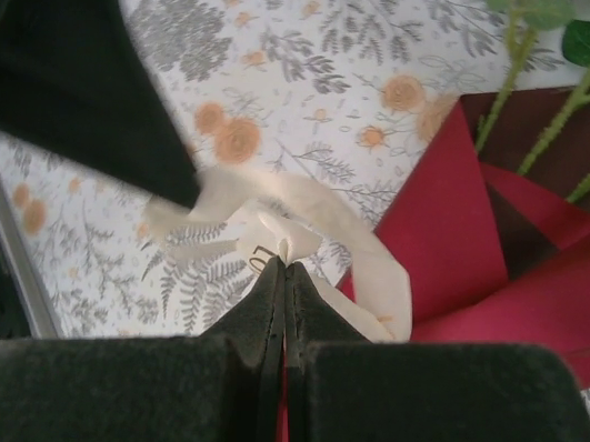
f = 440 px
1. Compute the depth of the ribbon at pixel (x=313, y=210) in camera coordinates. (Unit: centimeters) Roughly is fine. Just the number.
17
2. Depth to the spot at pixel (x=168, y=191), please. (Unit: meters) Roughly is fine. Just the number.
0.16
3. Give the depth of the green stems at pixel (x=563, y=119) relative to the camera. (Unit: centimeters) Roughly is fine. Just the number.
25
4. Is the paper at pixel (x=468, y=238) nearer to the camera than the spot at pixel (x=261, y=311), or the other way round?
spot at pixel (x=261, y=311)
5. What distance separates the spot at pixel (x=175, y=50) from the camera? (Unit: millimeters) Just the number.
431
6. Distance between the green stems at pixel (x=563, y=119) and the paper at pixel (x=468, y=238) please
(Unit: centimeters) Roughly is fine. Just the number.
9
